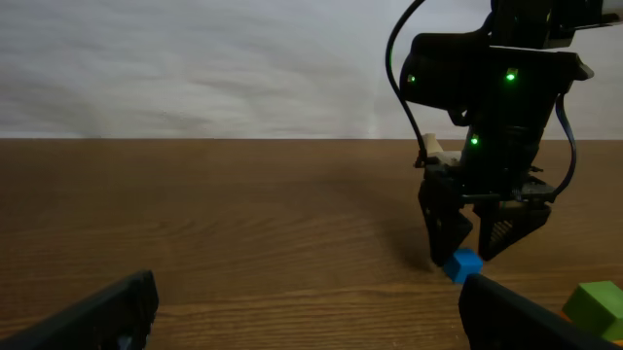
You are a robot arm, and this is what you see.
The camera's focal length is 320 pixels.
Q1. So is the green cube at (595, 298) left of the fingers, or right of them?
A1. right

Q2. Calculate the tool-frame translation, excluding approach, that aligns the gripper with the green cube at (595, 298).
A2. 8.7 in to the right, 4.8 in down

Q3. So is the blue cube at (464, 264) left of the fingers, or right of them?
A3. right

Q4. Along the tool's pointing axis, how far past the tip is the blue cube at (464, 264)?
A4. approx. 7.5 in

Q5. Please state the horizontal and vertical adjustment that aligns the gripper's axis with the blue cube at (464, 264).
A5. 6.1 in to the right, 6.1 in down

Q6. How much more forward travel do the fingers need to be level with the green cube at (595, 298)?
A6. approx. 4.7 in

